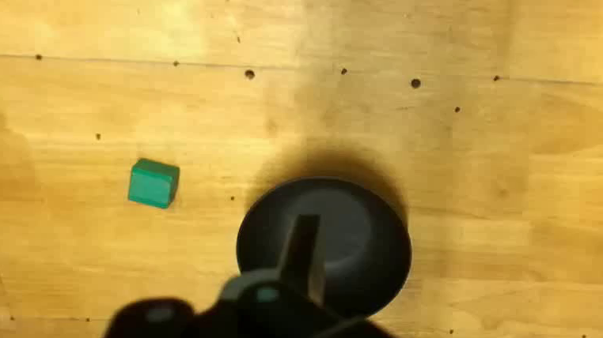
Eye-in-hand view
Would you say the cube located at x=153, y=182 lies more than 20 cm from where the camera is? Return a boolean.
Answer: true
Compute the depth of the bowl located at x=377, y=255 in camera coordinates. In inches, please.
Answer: around 19.7 in
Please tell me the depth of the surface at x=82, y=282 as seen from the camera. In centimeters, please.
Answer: around 56.5 cm
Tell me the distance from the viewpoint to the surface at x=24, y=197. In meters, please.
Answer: around 0.535 m
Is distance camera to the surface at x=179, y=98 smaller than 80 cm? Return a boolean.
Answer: true
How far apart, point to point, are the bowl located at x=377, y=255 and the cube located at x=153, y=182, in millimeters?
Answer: around 196 mm
